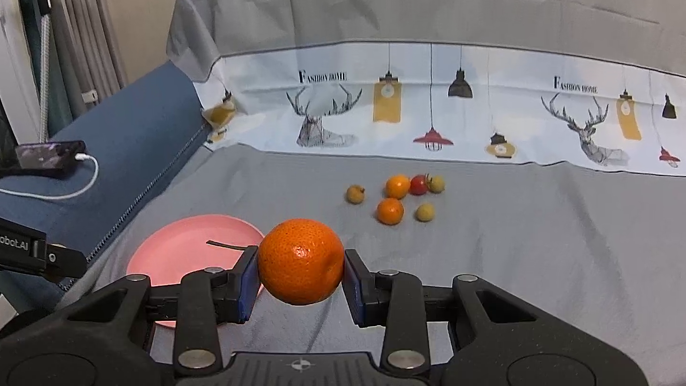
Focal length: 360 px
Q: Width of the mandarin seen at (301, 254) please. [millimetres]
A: 31 millimetres.
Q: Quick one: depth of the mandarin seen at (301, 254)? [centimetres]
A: 12.3 centimetres.
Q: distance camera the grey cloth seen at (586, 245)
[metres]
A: 0.378 metres.
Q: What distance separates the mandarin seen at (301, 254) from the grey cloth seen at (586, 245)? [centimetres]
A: 48.4 centimetres.
